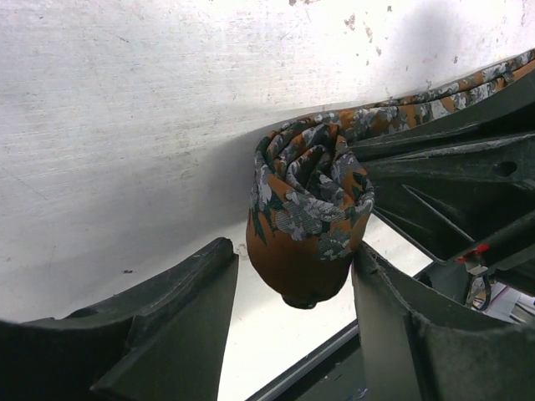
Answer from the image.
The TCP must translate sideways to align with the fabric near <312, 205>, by 0.008 m to the right.
